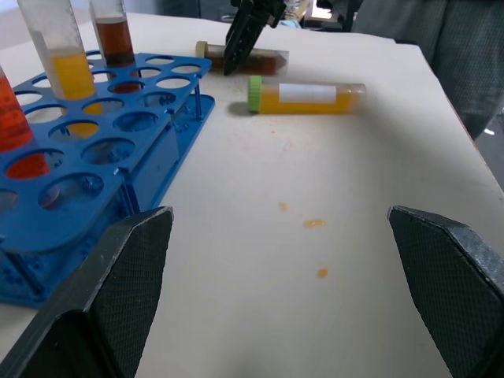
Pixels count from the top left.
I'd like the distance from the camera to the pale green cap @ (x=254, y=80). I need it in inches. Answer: That's 11.9 inches.
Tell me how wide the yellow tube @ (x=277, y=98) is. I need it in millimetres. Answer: Around 29 millimetres across.
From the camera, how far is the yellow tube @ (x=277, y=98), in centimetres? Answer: About 30.7 centimetres from the camera.
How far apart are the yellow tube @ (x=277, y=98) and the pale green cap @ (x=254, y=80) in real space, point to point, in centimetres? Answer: About 2.8 centimetres apart.
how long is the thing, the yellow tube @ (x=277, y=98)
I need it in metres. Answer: close to 0.124 metres
